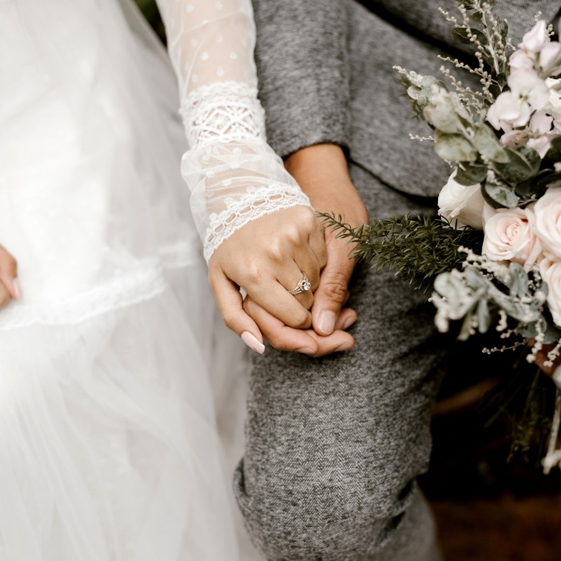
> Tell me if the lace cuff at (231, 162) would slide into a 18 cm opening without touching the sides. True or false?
true
